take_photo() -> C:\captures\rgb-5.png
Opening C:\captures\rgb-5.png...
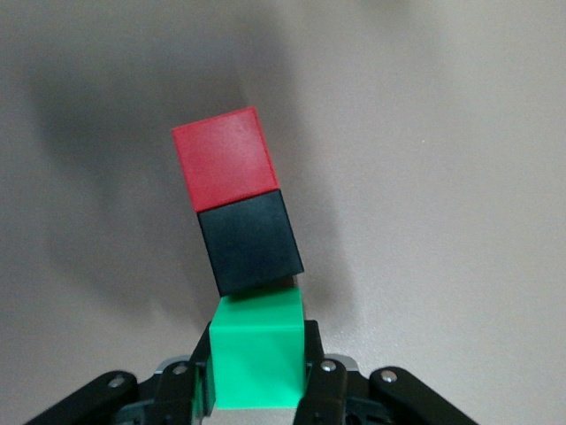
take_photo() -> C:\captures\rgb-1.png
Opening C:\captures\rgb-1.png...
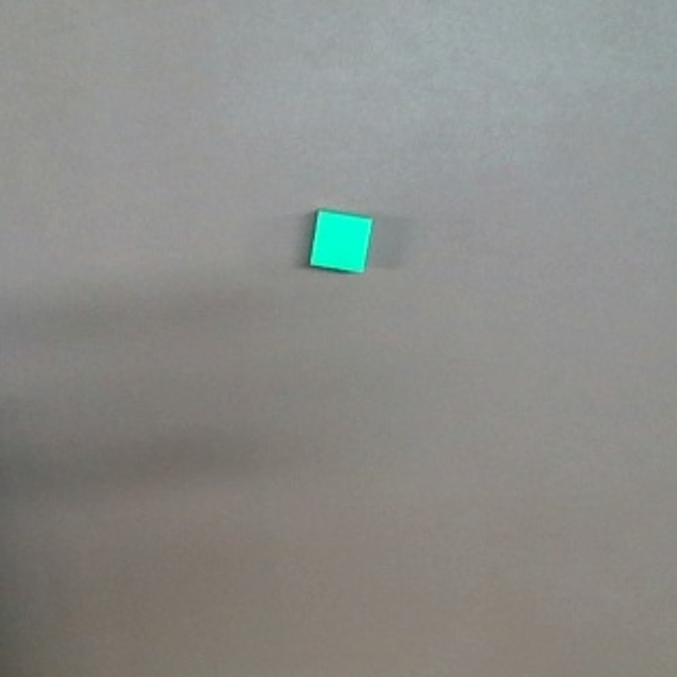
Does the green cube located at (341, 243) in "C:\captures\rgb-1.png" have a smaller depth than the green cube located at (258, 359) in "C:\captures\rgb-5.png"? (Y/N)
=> N.
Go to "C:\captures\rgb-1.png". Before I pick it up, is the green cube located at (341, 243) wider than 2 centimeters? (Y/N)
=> Y.
